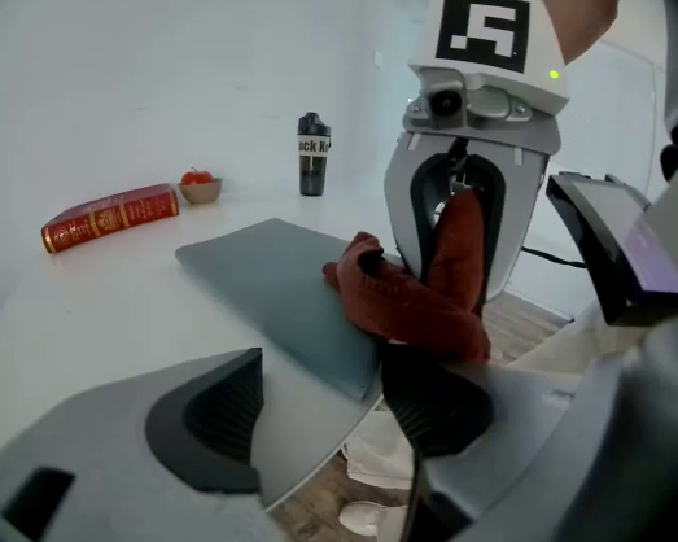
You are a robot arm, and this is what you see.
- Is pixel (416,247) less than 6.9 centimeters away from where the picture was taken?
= no
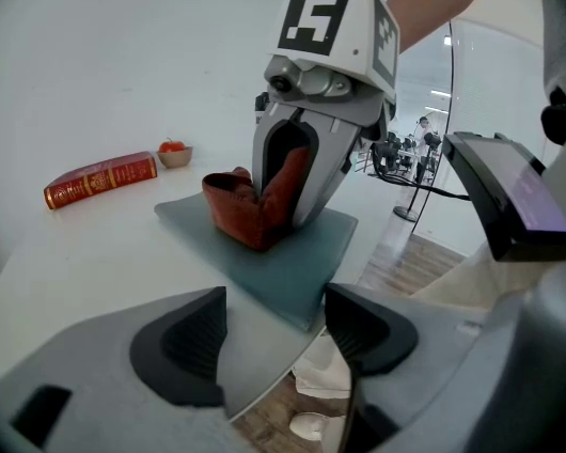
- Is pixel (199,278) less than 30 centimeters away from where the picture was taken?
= yes
